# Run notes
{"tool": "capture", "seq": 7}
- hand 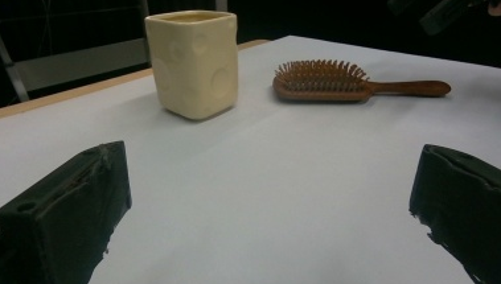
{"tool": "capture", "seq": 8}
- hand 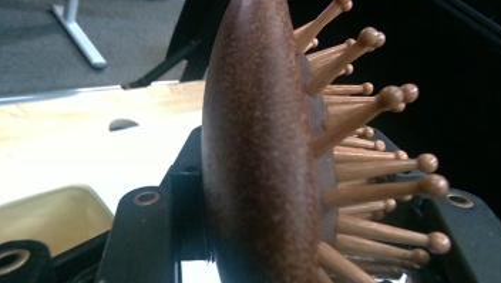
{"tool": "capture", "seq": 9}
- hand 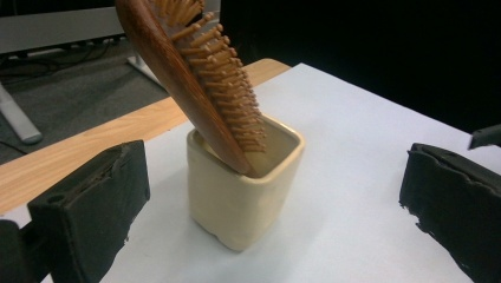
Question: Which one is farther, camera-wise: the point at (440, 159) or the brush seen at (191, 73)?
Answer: The more distant is the brush seen at (191, 73).

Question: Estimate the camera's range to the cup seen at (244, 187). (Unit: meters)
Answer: About 0.184 m.

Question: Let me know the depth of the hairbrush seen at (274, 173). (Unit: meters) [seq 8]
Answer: Approximately 0.059 m.

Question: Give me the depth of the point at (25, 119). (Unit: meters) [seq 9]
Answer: 1.181 m or so.

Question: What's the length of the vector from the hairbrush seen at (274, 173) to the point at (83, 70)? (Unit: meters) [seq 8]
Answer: roughly 1.598 m

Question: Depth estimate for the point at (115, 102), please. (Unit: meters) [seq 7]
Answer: That's 0.388 m.

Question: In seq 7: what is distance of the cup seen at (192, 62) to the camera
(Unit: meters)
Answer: Approximately 0.294 m.

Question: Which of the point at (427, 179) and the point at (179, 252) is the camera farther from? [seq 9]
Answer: Farther: the point at (179, 252)

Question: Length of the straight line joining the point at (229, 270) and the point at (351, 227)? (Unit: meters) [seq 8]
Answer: My estimate is 0.031 m.

